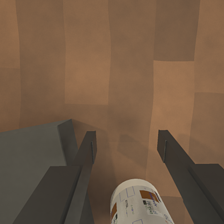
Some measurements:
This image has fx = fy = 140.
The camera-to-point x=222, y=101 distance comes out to 181 millimeters.
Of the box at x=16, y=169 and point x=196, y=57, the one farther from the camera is point x=196, y=57.
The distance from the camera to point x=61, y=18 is 170 millimeters.
